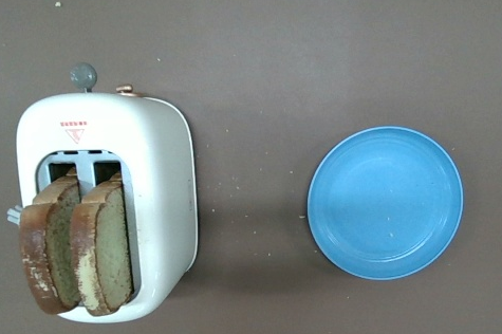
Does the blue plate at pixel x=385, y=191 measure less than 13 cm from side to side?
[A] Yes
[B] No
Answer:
B
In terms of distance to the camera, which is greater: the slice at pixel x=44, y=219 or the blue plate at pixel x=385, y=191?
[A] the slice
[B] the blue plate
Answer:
B
